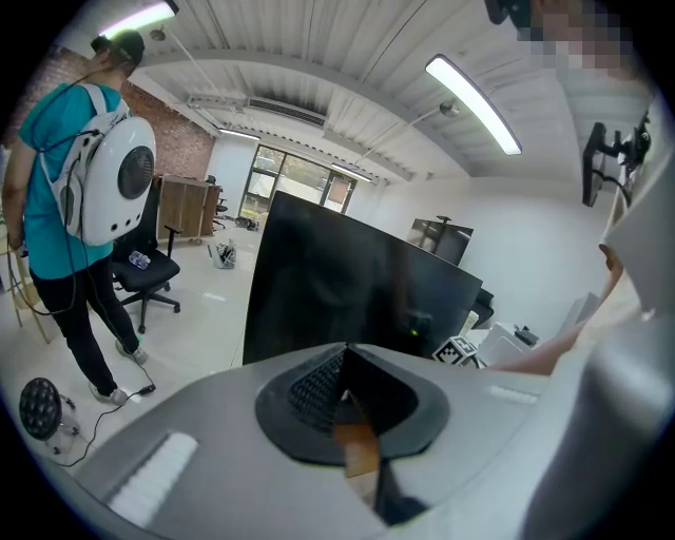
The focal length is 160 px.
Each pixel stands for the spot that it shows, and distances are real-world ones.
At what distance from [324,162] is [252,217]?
295.3 centimetres

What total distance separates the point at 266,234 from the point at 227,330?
1.460m

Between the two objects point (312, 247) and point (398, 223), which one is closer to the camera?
point (312, 247)

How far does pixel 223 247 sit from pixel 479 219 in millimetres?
3734

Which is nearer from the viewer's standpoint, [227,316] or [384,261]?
[384,261]

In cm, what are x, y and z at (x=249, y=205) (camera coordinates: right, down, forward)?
(-297.4, -207.0, 464.5)

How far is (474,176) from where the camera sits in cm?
197.0

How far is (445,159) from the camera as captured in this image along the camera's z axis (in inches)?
86.75

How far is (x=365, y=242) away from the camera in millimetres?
250

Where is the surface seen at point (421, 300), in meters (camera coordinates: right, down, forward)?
(0.178, 0.071, 0.324)

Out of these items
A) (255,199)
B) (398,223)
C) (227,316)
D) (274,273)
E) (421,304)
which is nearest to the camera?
(274,273)

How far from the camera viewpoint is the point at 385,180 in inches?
182.83

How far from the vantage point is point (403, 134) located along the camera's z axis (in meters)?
2.096

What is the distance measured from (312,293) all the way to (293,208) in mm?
129

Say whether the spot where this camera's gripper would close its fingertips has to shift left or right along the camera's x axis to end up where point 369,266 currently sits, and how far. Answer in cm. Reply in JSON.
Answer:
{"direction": "right", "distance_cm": 4.2}

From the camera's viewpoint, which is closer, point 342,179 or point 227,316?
point 227,316

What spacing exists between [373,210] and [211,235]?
4.443 meters

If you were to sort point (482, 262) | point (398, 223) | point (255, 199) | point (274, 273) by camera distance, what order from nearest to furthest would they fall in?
point (274, 273) < point (482, 262) < point (398, 223) < point (255, 199)

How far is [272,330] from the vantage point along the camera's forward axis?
0.239 metres

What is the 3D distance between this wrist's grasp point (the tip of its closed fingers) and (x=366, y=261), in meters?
0.166

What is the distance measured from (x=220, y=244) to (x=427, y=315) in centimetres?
257.3

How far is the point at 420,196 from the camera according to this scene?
3156mm

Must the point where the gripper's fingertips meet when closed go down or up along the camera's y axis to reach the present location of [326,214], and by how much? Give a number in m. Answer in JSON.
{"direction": "up", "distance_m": 0.130}

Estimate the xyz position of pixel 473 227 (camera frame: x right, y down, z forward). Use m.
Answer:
(1.999, -0.611, 1.951)

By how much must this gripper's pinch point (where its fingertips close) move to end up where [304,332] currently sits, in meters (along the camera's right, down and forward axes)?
(-0.068, 0.057, 0.147)

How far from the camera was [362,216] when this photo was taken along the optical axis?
5.193 metres

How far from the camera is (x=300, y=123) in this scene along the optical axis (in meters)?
2.173
